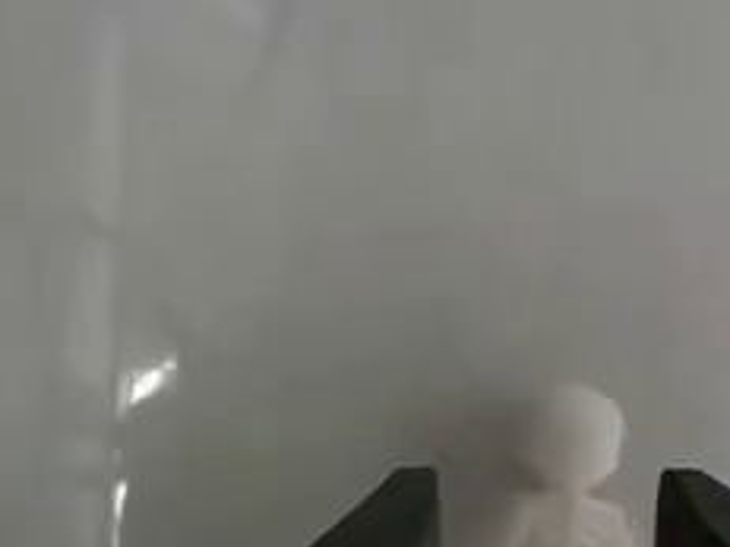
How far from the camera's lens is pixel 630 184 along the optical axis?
13.2 cm

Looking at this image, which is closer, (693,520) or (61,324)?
(693,520)

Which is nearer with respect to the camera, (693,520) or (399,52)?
(693,520)

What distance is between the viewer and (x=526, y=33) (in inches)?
5.26

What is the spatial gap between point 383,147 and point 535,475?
0.147ft

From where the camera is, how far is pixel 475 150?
0.429 ft

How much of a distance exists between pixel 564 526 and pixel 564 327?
0.025 metres

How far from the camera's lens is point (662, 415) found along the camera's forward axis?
0.417 ft

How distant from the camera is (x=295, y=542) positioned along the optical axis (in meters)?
0.121

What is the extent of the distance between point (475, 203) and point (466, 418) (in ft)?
0.088

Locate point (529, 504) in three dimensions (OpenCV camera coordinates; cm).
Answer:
(2.0, 2.8, 12.4)

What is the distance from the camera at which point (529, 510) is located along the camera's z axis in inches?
4.88

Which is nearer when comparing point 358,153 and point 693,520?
point 693,520

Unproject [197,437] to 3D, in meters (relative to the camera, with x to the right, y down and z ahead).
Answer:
(-0.019, 0.019, 0.123)

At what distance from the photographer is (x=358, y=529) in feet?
0.290

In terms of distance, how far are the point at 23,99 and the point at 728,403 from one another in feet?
0.308

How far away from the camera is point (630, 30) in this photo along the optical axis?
135mm

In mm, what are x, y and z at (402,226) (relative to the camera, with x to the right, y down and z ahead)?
(5, -6, 128)

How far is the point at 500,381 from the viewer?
12.6 centimetres

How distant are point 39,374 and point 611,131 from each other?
0.250ft
